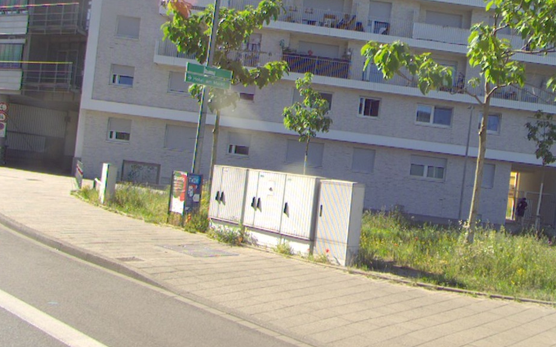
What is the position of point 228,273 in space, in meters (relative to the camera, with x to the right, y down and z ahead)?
(-0.69, 1.40, 8.73)

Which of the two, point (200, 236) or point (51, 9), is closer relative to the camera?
point (200, 236)

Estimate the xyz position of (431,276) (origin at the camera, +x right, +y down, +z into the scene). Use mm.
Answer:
(2435, 1566, 9049)

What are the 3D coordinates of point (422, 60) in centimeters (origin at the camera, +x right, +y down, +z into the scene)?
(284, -214, 1129)

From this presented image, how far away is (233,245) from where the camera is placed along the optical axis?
1150cm

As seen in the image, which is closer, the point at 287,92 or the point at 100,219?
the point at 100,219

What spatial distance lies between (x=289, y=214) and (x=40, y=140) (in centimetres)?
3950

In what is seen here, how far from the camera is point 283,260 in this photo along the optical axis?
9.95 m

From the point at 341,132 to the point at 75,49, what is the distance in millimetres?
18521

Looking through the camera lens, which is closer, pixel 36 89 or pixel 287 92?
pixel 287 92

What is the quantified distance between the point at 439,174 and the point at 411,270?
2623 centimetres

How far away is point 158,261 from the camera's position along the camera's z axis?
29.8ft

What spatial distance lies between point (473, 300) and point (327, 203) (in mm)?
3127

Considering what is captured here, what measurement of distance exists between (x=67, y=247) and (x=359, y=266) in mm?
4662

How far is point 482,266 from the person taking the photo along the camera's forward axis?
381 inches

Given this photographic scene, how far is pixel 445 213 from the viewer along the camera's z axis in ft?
113

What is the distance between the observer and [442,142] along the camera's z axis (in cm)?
3422

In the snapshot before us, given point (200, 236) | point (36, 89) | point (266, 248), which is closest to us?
point (266, 248)

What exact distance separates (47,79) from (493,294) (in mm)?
33433

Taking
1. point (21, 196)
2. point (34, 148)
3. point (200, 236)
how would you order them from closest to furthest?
point (200, 236)
point (21, 196)
point (34, 148)

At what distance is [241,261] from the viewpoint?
977 cm

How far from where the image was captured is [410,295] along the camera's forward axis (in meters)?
8.00

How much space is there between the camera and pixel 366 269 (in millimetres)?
9440
